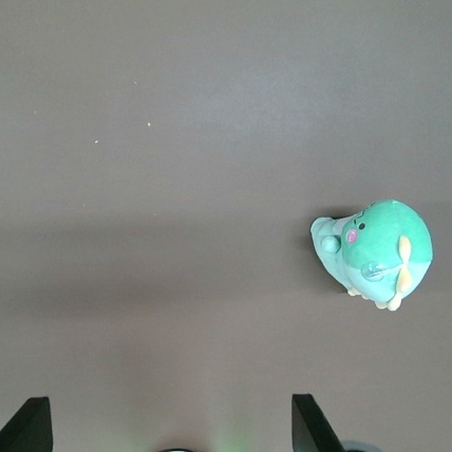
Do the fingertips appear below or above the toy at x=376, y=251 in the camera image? In the camera image, the fingertips are below the toy at x=376, y=251.
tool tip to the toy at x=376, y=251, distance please My estimate: 14.9 in.
